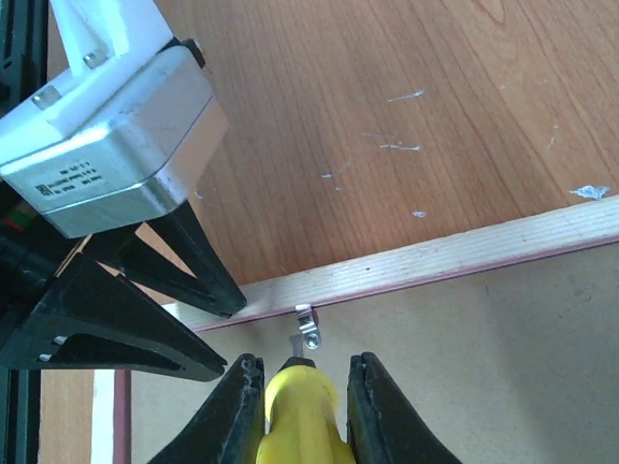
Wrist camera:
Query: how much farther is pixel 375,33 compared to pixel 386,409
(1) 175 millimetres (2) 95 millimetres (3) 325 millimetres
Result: (1)
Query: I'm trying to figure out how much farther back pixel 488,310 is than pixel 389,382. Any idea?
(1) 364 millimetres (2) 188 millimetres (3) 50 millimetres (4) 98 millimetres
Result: (4)
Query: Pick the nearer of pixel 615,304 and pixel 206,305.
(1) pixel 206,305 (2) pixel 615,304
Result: (2)
